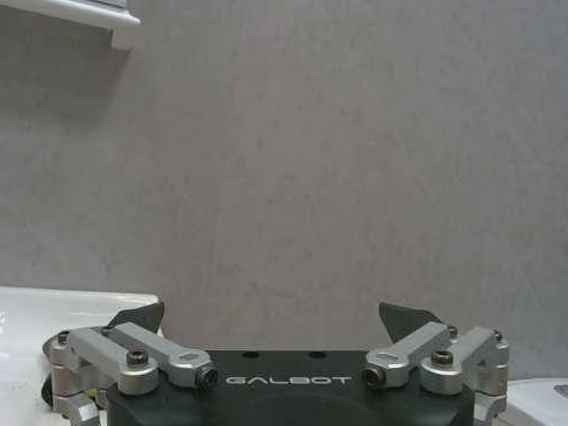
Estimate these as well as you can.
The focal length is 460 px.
Find the distance between the point at <47, 192> and the camera. Answer in cm.
62.3

I want to know how far the point at <99, 56> is from the camera. Answer in cm.
63.3

What distance is the point at <208, 222> from the camera at? Answer in cm.
72.4

Camera distance of the point at <499, 107>? Answer in cm.
92.9

how far the point at <47, 192> from the point at <76, 293>
Answer in cm.
15.4

delta depth the point at <316, 229> vs the point at <148, 268>? Answer in cm.
10.6

Depth reading at the point at <76, 293>? Answer in cm.
64.5

Any idea how far the point at <148, 268> is from the point at <99, 56>? Answer in cm.
32.4

